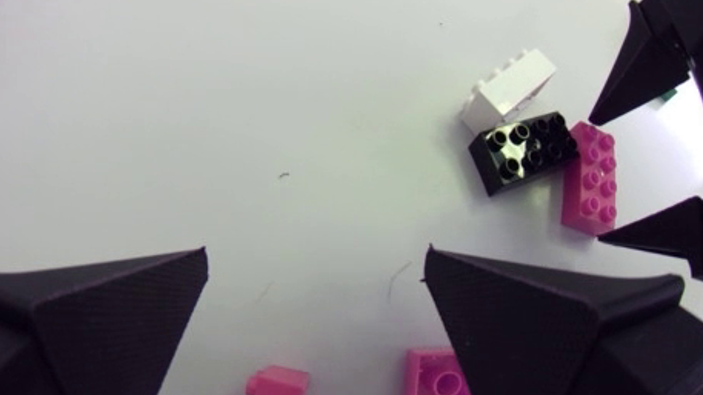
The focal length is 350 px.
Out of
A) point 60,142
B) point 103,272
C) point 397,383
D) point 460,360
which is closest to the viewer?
point 103,272

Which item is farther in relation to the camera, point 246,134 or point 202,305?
point 246,134

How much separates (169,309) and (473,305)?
0.263ft

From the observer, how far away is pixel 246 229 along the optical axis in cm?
17.0

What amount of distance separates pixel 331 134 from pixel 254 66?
0.223 ft

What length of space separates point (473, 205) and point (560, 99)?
0.370ft

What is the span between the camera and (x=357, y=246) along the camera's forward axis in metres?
0.17

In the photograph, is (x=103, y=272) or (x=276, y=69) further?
(x=276, y=69)

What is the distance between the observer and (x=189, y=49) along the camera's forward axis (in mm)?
202

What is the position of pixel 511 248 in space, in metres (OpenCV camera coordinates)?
(0.088, 0.029, 0.176)

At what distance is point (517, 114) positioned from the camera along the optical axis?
0.661 ft

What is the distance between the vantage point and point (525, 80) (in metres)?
0.17

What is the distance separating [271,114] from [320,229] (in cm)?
7.2

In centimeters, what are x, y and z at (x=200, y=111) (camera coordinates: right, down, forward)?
(-8.9, -5.0, 18.9)

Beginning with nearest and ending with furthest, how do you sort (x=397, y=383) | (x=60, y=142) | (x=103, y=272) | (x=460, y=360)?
(x=103, y=272)
(x=460, y=360)
(x=397, y=383)
(x=60, y=142)

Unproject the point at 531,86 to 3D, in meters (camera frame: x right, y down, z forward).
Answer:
(0.104, -0.059, 0.172)

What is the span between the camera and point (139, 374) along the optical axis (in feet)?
0.21

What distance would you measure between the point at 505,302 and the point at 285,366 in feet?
0.39

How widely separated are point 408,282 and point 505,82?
118 mm

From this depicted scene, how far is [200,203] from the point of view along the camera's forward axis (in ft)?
0.57

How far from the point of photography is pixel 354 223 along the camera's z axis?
17.5cm

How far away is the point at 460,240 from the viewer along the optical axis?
0.18m

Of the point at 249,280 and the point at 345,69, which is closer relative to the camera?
the point at 249,280
